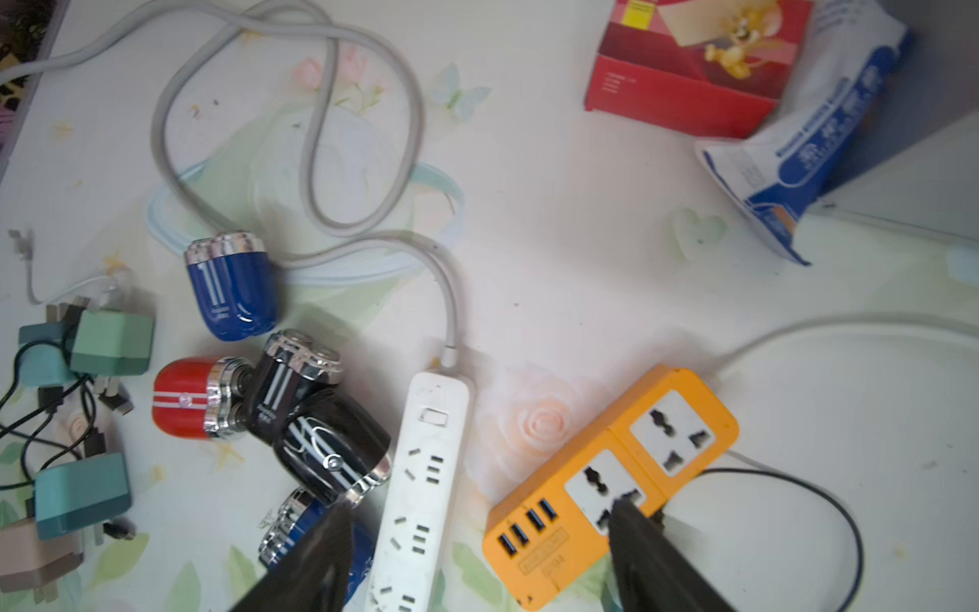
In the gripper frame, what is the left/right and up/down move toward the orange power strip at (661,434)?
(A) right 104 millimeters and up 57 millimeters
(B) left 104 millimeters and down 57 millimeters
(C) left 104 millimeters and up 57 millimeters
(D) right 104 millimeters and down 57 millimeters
(D)
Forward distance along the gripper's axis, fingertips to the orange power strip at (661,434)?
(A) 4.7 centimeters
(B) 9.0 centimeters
(B)
